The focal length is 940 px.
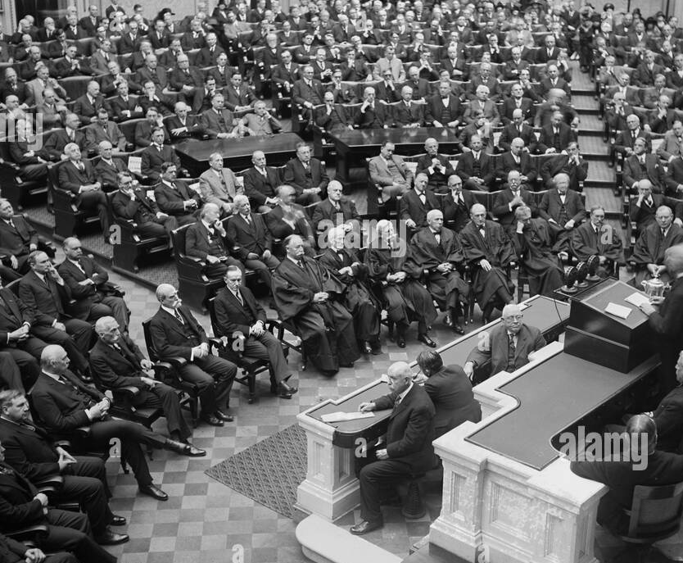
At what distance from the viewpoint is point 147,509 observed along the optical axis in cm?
712

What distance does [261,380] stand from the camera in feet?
30.1

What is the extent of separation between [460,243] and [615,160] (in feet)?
15.1

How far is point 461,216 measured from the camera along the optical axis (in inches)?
460

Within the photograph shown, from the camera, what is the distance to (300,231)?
10821 millimetres

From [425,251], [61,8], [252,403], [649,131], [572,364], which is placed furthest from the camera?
[61,8]

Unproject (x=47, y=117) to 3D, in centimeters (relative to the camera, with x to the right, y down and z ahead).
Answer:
(-411, -229, 1326)

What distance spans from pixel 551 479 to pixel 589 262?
17.6ft

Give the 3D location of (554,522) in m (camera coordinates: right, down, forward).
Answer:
(1.27, 1.43, 5.61)

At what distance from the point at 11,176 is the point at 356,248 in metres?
5.12

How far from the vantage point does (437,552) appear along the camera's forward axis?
19.4 feet

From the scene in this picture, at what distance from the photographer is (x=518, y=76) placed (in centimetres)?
1602

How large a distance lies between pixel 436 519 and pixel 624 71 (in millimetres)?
11837

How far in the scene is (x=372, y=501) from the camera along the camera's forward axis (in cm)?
671

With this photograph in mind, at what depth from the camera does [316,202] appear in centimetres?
1191

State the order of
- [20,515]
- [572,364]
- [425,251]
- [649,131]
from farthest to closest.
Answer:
[649,131] > [425,251] > [572,364] > [20,515]

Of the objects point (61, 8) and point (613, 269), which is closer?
point (613, 269)

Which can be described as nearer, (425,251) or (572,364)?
(572,364)

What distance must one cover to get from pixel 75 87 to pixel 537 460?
11.8 m

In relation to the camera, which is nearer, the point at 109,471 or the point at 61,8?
the point at 109,471

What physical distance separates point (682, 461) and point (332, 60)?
1300 cm

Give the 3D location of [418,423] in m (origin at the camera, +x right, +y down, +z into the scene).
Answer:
(0.53, 0.96, 6.42)

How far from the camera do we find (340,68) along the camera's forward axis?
16.8 m
